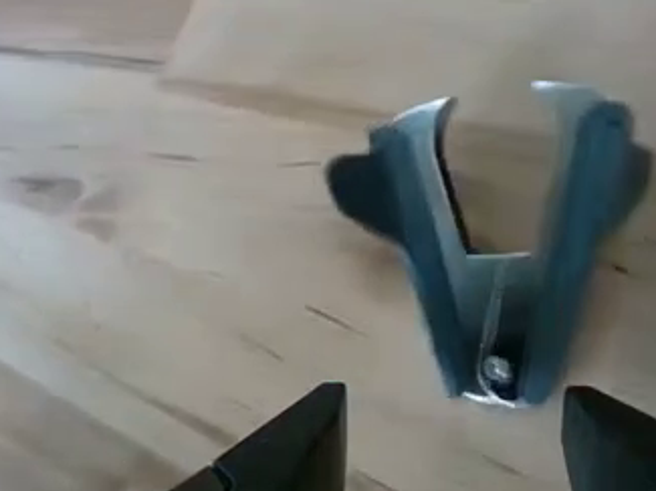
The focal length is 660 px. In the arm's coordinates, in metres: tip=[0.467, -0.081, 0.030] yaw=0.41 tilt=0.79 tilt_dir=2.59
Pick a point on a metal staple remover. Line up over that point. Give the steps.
Metal staple remover: at (501, 298)
Where the gripper would land: (509, 435)
Gap right in the image: about 0.005 m
Gap up in the image: about 0.023 m
Image right, in the arm's axes = (cos(yaw), sin(yaw)) = (cos(0.41), sin(0.41)) = (0.917, 0.399)
Image up, in the arm's axes = (-sin(yaw), cos(yaw)) = (-0.399, 0.917)
Move = gap right * image right + gap up * image up = 0.005 * (0.917, 0.399) + 0.023 * (-0.399, 0.917) = (-0.005, 0.023) m
Target = tip + move = (0.467, -0.081) + (-0.005, 0.023) = (0.462, -0.058) m
Distance to move = sqrt((-0.005)^2 + 0.023^2) = 0.024 m
Already lined up (within 0.02 m)? 0.024 >= 0.02, so no
